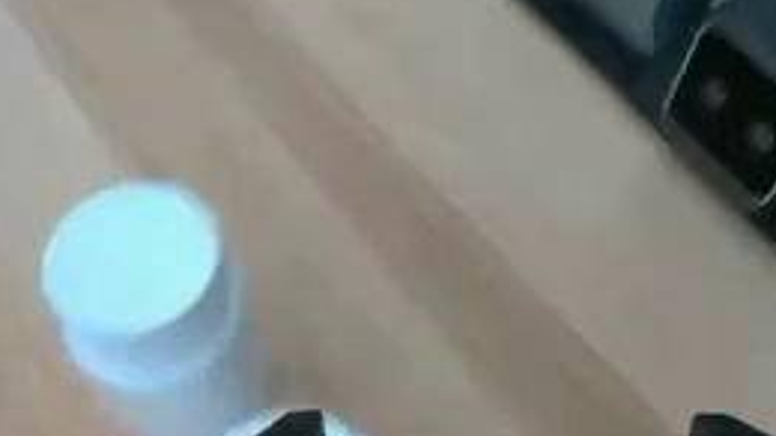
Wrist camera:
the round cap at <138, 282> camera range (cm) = 18.6
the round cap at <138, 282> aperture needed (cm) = 3.4
